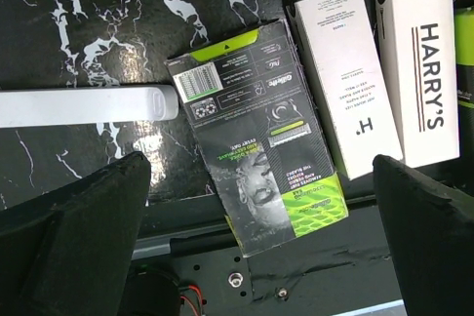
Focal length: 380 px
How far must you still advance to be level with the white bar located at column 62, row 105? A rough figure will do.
That'd be 12 cm.
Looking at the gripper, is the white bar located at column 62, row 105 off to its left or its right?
My answer: left.
